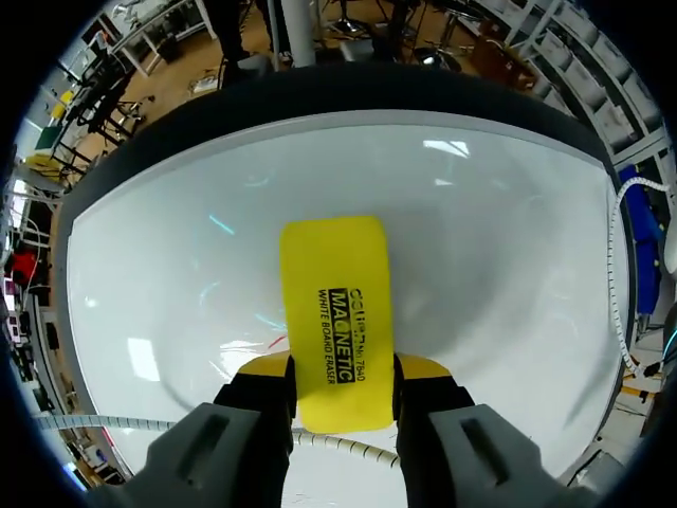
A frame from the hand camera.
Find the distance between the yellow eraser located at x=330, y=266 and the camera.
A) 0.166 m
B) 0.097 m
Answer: B)
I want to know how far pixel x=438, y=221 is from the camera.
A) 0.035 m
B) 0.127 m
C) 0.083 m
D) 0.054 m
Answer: B)
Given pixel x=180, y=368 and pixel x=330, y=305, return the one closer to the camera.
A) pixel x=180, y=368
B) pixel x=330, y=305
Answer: B)
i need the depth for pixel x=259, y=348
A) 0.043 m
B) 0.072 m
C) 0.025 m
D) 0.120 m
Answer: D)
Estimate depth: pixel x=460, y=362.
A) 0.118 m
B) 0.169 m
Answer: A)
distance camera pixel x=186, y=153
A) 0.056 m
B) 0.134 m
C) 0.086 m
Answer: B)
